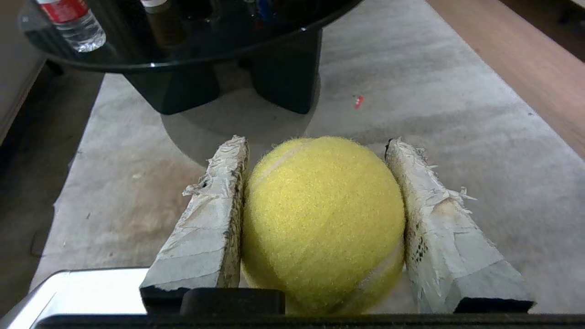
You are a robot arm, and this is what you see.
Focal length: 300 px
Query: Pick the nearer of point (277, 24) and the rug at (438, 118).
Result: point (277, 24)
Query: Camera-to-point (218, 14) range? Use millimeters.
Result: 601
Query: I'd like the distance from the camera to point (457, 79). Use millimeters.
Result: 1047
Query: Camera-to-point (172, 99) range? Use millimeters.
Result: 1025
Query: closer one? point (304, 15) / point (48, 259)
Result: point (304, 15)
Query: Where along the depth axis is point (52, 99), counting from the camera? Use millimeters.
Result: 1205
